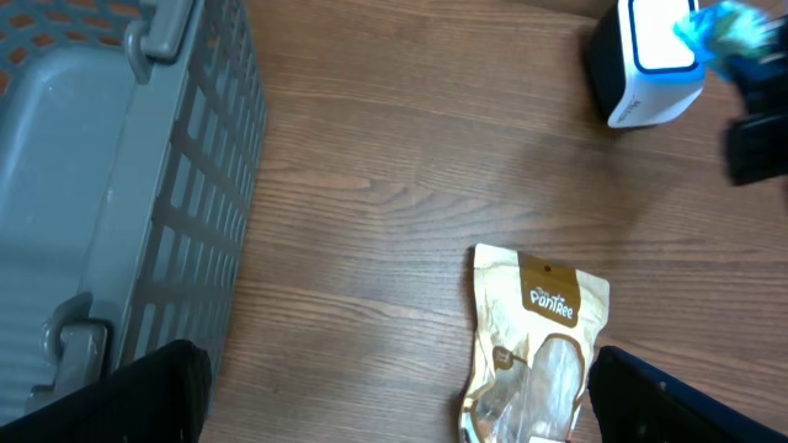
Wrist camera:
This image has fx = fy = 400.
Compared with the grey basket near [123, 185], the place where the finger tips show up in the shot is lower.
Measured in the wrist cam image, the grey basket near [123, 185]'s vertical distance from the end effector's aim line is 0.019 meters up.
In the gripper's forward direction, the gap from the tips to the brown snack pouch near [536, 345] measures 0.204 meters.
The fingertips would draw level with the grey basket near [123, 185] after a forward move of 0.071 meters.
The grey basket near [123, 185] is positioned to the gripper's left.
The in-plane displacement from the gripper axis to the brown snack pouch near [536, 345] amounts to 0.127 meters right and 0.186 meters down.
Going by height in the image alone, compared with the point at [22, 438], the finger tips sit higher.
